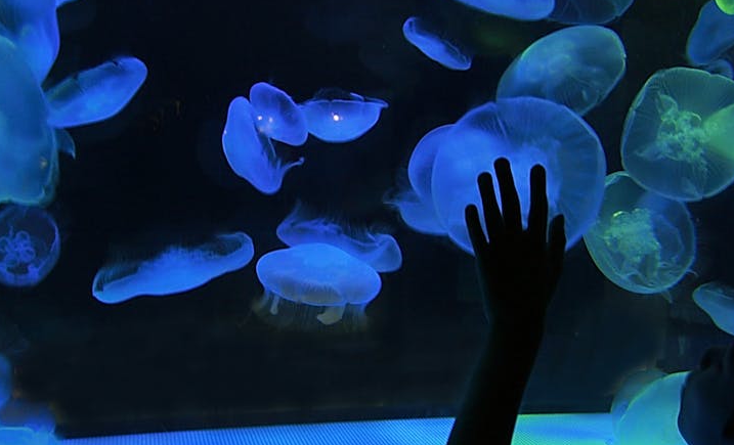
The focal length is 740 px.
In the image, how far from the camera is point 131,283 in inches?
112

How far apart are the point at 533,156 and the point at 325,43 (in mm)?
949

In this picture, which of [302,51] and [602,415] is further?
[602,415]

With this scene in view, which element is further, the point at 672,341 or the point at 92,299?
the point at 672,341

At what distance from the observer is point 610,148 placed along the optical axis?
3459mm

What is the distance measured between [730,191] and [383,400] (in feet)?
6.31

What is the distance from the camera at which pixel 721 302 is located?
3.60 meters

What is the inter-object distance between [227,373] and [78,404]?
0.61 m

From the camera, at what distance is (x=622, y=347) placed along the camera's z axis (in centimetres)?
357

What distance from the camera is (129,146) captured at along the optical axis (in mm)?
2809

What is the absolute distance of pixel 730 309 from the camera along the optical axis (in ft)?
11.7

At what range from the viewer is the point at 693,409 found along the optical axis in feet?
3.53

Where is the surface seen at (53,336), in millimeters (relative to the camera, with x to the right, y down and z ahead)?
(-1237, 448, 2848)

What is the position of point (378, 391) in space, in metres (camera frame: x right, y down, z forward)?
(0.04, 0.74, 3.31)

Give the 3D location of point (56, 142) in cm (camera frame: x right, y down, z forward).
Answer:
(-117, -30, 271)

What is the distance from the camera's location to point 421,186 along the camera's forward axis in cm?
310

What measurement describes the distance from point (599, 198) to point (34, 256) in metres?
2.24

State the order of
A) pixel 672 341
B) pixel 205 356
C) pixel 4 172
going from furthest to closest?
pixel 672 341 > pixel 205 356 > pixel 4 172

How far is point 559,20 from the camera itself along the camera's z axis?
3.35 metres

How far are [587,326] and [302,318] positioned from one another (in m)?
1.33

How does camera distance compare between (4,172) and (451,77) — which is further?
(451,77)

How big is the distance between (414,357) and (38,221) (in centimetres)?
167

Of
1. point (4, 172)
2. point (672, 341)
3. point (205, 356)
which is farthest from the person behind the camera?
point (672, 341)
